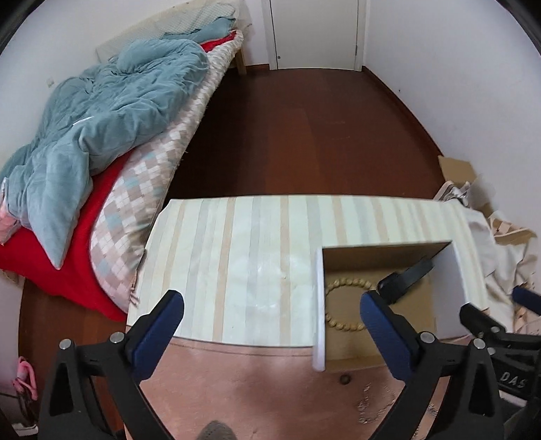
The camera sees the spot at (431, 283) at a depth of 23.0 cm.
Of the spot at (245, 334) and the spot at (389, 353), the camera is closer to the spot at (389, 353).
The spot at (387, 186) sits 89.2 cm from the camera.
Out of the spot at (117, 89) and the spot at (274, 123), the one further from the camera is the spot at (274, 123).
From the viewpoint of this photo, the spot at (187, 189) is 97.1 cm away.
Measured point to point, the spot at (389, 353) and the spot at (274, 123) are 130.1 cm apart.
